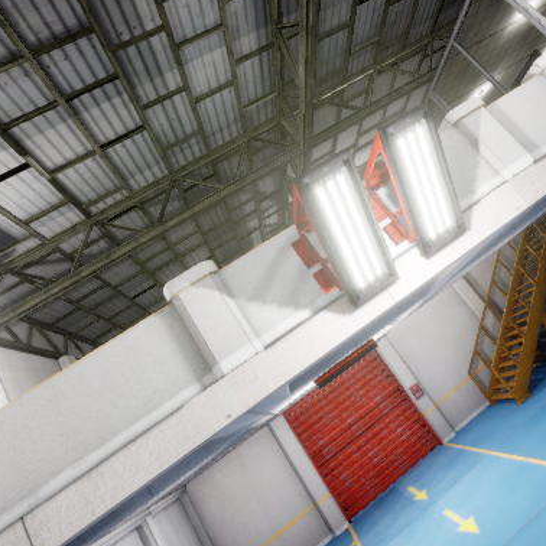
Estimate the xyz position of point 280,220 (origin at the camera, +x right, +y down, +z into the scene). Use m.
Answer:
(0.34, -2.00, 16.70)

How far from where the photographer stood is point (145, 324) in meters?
5.23

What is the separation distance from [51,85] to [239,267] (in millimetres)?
4112

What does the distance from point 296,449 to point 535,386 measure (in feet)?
25.2

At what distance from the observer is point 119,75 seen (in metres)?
7.15

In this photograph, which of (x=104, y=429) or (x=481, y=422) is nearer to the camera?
(x=104, y=429)

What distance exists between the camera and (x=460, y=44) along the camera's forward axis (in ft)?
25.5

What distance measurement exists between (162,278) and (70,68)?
8.99 meters

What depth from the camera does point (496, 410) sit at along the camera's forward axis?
47.9ft

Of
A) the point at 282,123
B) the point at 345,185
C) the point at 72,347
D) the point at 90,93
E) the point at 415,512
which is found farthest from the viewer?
the point at 72,347

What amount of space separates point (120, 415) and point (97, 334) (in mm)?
11856

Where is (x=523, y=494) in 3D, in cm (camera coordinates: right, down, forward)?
(463, 400, 867)

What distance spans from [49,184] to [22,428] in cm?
501

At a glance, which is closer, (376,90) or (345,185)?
(345,185)

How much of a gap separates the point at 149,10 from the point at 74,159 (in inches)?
122

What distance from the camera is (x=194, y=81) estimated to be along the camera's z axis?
8.22 meters

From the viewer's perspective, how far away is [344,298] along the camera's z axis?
5.07m

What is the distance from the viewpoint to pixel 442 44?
39.5 ft

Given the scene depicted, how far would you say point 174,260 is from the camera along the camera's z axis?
47.0ft

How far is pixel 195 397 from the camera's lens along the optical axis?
4.89 meters

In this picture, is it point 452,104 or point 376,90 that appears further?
point 376,90

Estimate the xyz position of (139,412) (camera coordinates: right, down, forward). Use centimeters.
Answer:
(-130, 134, 499)

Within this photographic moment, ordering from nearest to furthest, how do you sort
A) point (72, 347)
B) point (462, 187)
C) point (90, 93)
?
1. point (462, 187)
2. point (90, 93)
3. point (72, 347)
